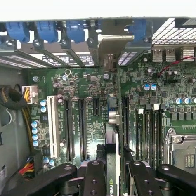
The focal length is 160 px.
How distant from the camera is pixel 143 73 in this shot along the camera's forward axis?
0.23 m

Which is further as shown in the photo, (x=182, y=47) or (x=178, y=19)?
(x=182, y=47)

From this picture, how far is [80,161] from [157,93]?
0.489 ft

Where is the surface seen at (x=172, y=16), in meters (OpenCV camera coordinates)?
(0.038, -0.041, 0.080)

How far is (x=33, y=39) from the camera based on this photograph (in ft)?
0.40

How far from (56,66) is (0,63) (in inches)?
2.63

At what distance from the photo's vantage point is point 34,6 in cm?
8.1

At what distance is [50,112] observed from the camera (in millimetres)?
225

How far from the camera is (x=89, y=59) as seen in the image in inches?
6.95

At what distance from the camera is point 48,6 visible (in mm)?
81

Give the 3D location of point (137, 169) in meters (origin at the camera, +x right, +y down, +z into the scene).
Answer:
(0.024, 0.043, 0.096)

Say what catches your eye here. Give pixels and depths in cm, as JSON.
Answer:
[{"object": "blue latches", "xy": [74, 30], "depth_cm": 11.0}, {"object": "gpu", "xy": [111, 156], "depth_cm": 12.7}]

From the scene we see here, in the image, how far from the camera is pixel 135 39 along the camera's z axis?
116 mm

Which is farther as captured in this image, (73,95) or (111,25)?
(73,95)

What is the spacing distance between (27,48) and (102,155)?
0.337 ft

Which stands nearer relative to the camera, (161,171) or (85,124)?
(161,171)

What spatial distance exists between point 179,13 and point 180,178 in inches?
3.44

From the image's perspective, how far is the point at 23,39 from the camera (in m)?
0.12
